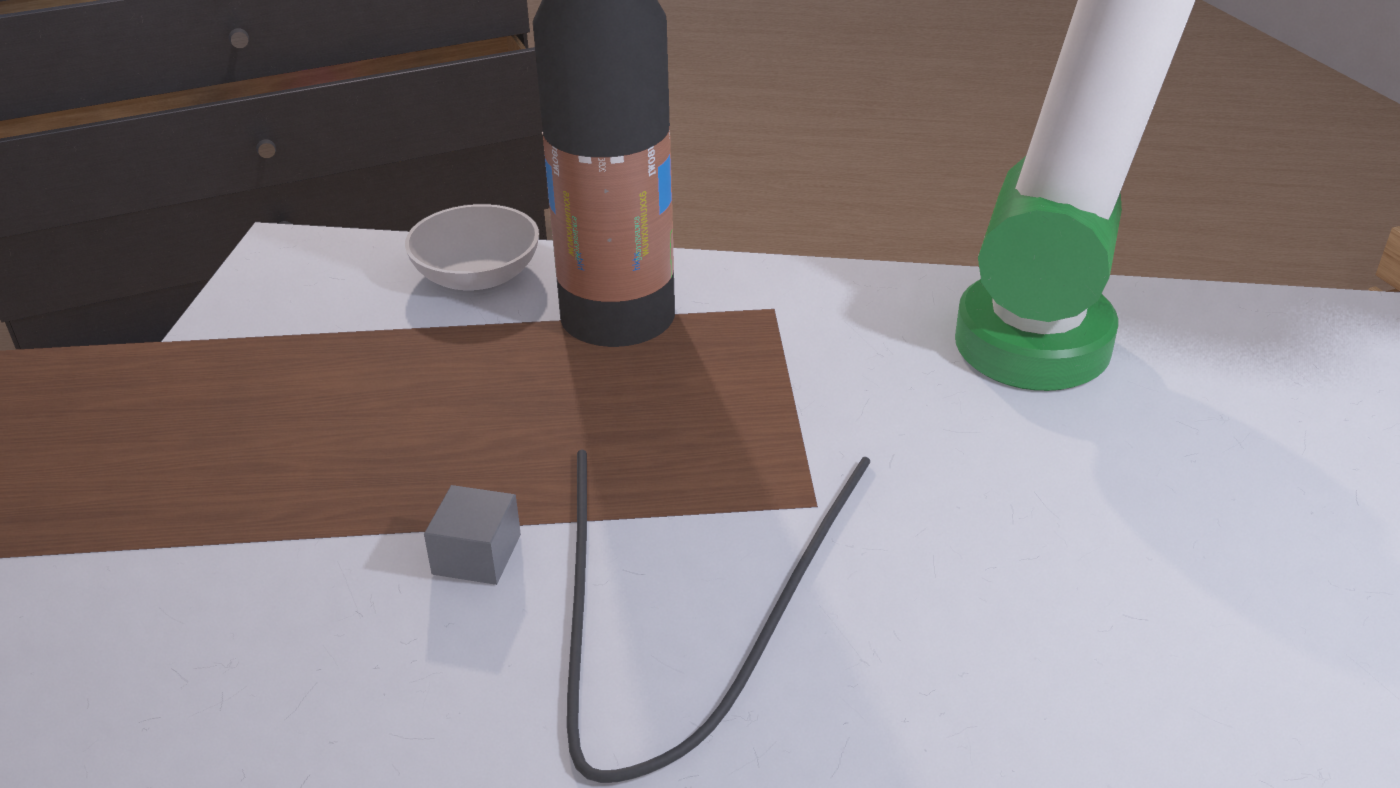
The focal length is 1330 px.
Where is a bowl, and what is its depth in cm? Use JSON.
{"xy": [472, 246], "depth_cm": 108.3}
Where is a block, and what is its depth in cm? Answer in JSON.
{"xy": [473, 534], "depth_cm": 77.2}
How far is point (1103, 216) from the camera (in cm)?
87.4
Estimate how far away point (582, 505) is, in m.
0.833
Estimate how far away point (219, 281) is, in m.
1.057
